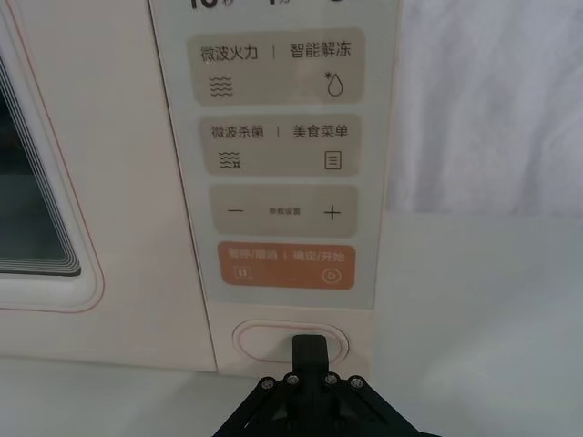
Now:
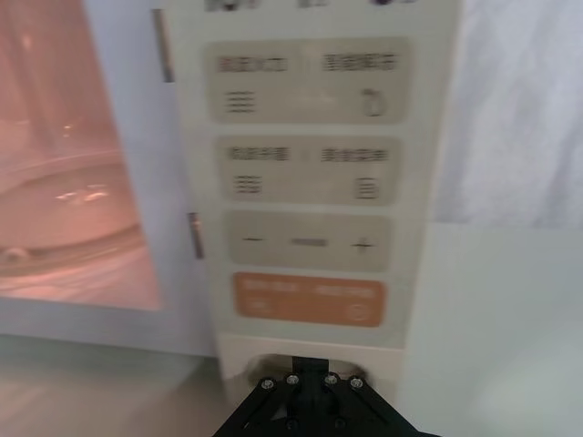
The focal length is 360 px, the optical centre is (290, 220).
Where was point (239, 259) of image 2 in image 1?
[224, 229]
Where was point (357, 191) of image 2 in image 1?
[325, 163]
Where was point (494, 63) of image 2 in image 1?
[465, 61]
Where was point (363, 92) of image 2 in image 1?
[324, 75]
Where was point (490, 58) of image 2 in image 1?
[462, 57]
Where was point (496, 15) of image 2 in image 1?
[466, 17]
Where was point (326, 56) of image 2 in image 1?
[293, 45]
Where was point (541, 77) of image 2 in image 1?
[510, 74]
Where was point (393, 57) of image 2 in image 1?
[349, 45]
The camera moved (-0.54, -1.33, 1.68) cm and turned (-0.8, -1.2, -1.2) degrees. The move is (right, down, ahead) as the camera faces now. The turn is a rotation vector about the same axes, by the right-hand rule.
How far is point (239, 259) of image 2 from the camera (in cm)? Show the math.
In image 1: (224, 229)
Lens distortion: small
Without the rotation = (224, 229) rotated by (0.8, 1.2, 1.2) degrees = (232, 223)
Disparity in y = 223 − 259 = -36 px
Pixels from centre = 223 − 220 = 3 px
Depth = (focal length × move down − pixels from centre × move ahead) ÷ disparity = (360 × (-1.33) − 3 × 1.68) ÷ (-36) = (-478.8 − 5.04) ÷ (-36) = -483.84 ÷ (-36) = 13.4 cm
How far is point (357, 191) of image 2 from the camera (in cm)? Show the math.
In image 1: (325, 163)
Lens distortion: small
Without the rotation = (325, 163) rotated by (0.8, 1.2, 1.2) degrees = (334, 159)
Disparity in y = 159 − 191 = -32 px
Pixels from centre = 159 − 220 = -61 px
Depth = (focal length × move down − pixels from centre × move ahead) ÷ disparity = (360 × (-1.33) − (-61) × 1.68) ÷ (-32) = (-478.8 − (-102.48)) ÷ (-32) = -376.32 ÷ (-32) = 11.8 cm
